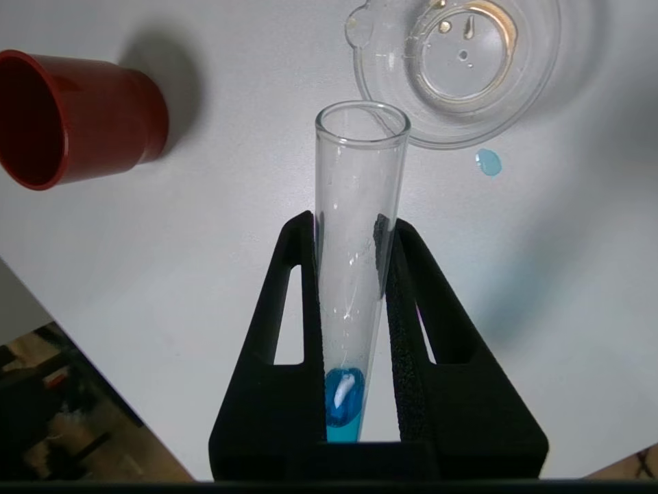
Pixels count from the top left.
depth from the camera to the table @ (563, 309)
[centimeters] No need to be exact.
25 centimeters
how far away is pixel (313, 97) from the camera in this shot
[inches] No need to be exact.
11 inches
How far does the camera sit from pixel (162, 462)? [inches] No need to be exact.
73 inches
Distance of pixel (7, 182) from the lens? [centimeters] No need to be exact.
44 centimeters
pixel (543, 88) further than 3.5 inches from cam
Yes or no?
yes
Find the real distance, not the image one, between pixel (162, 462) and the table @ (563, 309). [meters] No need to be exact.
2.01 meters
